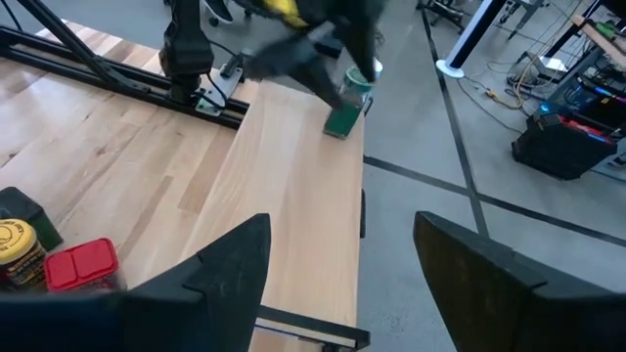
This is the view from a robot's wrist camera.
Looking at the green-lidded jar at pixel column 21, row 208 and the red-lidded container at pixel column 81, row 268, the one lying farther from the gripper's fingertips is the green-lidded jar.
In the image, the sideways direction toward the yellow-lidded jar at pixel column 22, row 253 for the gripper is left.
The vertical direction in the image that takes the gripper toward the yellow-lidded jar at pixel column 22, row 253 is down.
